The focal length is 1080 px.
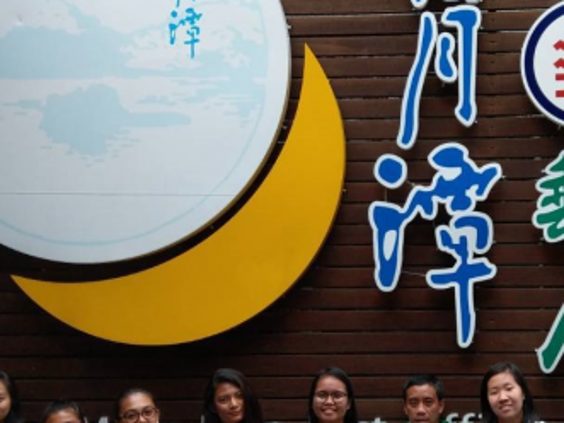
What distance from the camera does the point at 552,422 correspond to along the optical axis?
490 cm

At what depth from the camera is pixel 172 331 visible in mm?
5240

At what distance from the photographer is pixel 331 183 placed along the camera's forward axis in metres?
5.16

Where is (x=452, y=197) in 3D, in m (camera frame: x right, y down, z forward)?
(0.81, -0.07, 5.07)

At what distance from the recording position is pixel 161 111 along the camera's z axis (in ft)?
17.5

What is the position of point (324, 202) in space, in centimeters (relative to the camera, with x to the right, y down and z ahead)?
(20, -4, 516)

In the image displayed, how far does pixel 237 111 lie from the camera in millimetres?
5267

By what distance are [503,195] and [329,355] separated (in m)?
1.13

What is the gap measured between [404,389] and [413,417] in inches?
10.4

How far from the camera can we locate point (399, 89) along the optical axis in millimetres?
5233

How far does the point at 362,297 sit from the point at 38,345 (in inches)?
63.2

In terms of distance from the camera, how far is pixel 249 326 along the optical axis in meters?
5.26

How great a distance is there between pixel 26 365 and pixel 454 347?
2.09 m

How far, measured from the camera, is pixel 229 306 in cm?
518

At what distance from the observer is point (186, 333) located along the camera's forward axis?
522cm

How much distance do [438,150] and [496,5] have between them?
773mm

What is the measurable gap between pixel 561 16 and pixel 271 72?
1404 millimetres

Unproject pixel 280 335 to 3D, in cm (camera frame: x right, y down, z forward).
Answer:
(0, 59, 522)
